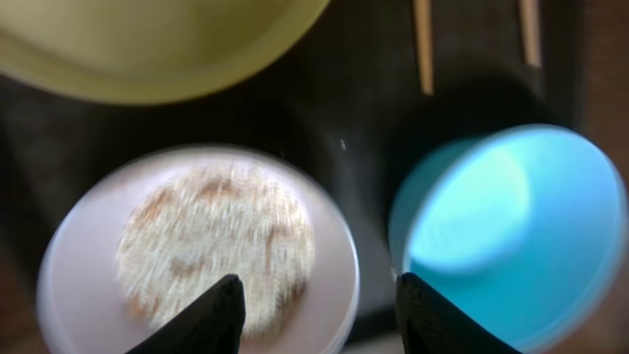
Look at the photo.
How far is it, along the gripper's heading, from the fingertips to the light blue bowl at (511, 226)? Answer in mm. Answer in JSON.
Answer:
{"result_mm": 93}
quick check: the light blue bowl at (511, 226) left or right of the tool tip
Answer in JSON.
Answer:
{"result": "right"}
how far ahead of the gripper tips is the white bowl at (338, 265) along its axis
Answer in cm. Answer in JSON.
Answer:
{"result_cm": 5}
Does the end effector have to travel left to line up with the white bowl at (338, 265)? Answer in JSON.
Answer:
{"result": false}
